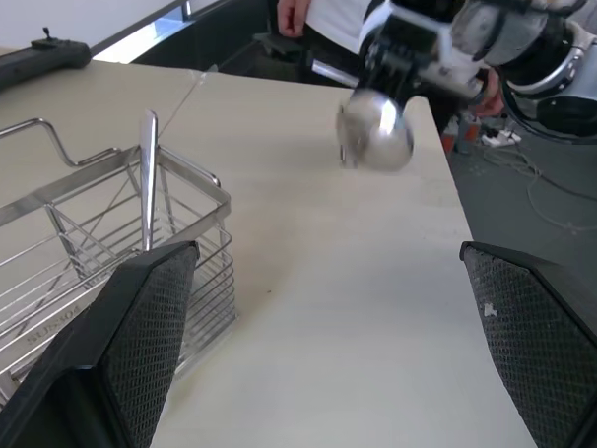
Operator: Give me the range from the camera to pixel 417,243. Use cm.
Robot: Approximately 39.7 cm.
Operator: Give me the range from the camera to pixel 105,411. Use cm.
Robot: Approximately 6.0 cm.
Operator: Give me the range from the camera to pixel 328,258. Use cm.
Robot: Approximately 36.9 cm.
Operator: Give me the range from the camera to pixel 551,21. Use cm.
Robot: Approximately 27.1 cm.
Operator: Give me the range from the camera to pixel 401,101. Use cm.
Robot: Approximately 27.1 cm.
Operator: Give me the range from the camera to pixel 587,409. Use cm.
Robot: Approximately 6.1 cm.
